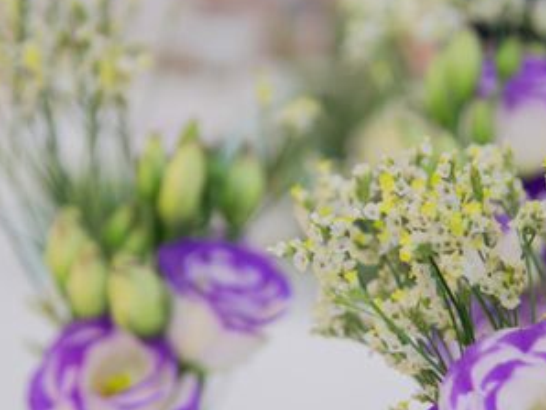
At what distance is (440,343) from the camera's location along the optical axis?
1.51 ft

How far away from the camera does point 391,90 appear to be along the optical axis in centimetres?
83

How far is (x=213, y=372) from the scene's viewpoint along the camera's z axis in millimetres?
614

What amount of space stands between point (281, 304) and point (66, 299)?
93mm

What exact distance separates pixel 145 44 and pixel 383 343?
254mm

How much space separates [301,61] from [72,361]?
724mm

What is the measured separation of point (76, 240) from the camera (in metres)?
0.60

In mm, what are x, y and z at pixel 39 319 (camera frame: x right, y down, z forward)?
(-199, 98, 1210)

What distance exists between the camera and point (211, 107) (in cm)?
154

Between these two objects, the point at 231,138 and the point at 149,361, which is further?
the point at 231,138

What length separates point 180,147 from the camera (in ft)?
2.06

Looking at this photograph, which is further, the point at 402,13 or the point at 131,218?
the point at 402,13

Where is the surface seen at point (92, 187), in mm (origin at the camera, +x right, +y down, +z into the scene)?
(-83, -8, 656)

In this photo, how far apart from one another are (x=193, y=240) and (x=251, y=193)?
4cm

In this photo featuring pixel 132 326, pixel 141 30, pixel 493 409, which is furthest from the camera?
pixel 141 30

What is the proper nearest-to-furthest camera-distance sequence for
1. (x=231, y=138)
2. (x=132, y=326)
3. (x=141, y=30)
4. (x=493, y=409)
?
(x=493, y=409), (x=132, y=326), (x=231, y=138), (x=141, y=30)

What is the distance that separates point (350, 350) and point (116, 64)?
0.47m

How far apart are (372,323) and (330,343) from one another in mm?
620

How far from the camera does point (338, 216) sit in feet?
1.54

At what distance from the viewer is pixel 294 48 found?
1304mm

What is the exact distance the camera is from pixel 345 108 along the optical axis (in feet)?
3.70

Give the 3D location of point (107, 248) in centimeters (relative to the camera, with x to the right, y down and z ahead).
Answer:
(-7, 2, 64)
